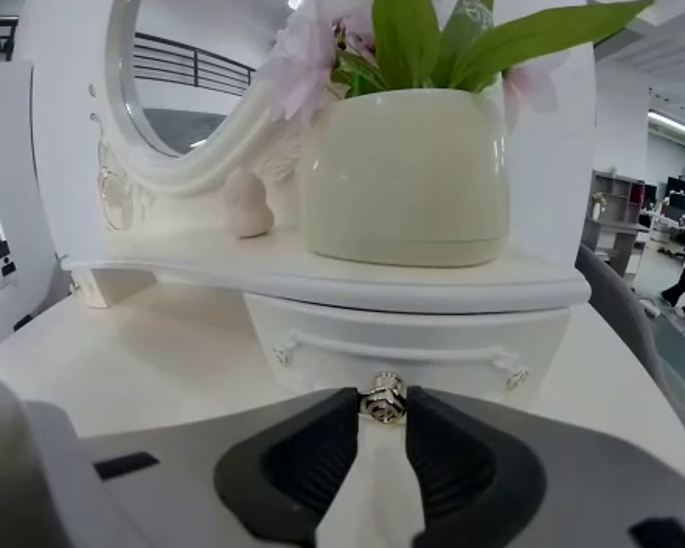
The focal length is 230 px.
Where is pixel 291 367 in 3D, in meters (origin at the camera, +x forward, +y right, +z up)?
(0.136, -0.032, -0.055)

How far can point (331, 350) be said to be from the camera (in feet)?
0.387

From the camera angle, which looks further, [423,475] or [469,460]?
[423,475]

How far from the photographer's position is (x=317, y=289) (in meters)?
0.111

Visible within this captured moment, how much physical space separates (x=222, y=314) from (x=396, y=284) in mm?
247

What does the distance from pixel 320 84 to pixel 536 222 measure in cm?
24.5

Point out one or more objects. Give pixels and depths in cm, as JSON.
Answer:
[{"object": "drawer", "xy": [477, 348], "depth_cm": 9.7}]

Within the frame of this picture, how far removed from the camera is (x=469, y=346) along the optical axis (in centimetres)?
9.7

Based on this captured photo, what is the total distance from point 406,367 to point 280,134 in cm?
23.4

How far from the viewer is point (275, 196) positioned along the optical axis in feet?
0.828

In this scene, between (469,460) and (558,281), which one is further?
(558,281)

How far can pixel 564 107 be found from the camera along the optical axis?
144mm

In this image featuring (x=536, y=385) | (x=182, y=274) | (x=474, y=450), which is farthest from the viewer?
(x=182, y=274)

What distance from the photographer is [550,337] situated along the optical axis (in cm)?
9.0

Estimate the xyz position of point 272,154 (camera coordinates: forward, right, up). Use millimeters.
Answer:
(231, -75, 123)

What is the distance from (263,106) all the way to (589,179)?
0.345 metres

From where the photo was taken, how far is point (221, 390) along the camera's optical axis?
6.56 inches

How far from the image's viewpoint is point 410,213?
0.096 m
